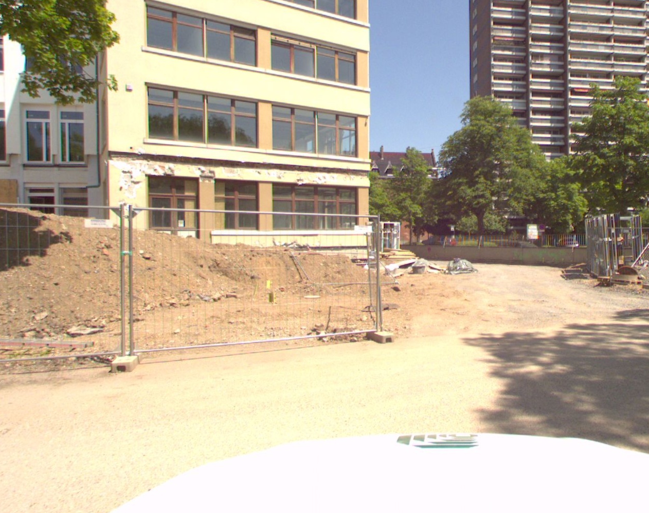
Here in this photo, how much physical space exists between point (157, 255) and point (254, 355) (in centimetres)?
824

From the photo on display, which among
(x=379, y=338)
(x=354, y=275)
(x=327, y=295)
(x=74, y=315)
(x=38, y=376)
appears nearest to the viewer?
(x=38, y=376)

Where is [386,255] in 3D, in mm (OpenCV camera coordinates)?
(4208, -28, 31926)

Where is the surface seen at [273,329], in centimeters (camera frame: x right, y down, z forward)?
(-79, 127, 923)

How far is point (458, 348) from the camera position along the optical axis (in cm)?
719

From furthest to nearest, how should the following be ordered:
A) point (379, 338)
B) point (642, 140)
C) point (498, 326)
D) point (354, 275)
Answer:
point (642, 140) → point (354, 275) → point (498, 326) → point (379, 338)

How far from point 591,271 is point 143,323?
1687cm

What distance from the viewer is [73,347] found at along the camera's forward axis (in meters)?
8.11

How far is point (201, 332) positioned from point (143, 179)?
59.2 ft

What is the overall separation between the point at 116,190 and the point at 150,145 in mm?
2518

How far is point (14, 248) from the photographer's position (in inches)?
473

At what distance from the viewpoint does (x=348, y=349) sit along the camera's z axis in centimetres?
746

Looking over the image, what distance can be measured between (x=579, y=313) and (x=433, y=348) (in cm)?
488

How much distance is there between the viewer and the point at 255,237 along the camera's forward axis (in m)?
27.3

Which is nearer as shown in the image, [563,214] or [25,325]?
[25,325]

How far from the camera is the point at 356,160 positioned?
2941 cm

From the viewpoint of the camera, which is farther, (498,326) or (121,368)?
(498,326)

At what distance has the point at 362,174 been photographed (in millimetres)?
29704

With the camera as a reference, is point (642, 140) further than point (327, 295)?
Yes

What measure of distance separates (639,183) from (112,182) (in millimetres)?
27475

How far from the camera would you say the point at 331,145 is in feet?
111

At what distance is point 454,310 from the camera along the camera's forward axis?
35.6 feet

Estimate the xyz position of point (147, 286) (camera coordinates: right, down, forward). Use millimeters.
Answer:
(-3855, 672, 12601)
